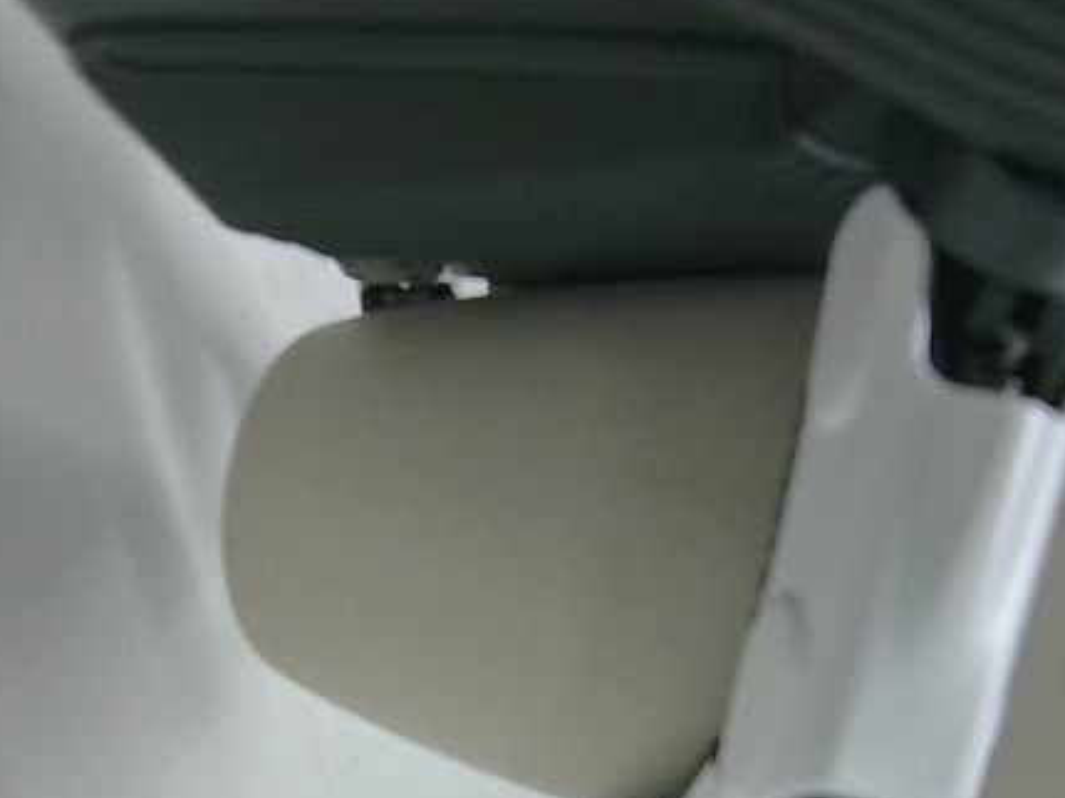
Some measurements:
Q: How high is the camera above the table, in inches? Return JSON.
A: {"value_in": 5.0}
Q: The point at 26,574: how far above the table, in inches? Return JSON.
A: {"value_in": 0.0}
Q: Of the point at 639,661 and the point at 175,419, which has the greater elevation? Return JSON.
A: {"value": "point at 639,661"}
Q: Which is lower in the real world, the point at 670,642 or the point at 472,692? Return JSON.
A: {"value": "point at 472,692"}
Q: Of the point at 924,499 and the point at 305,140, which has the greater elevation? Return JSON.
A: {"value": "point at 924,499"}
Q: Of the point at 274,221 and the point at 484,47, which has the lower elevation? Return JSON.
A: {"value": "point at 274,221"}
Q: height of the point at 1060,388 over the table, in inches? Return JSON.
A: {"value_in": 5.6}
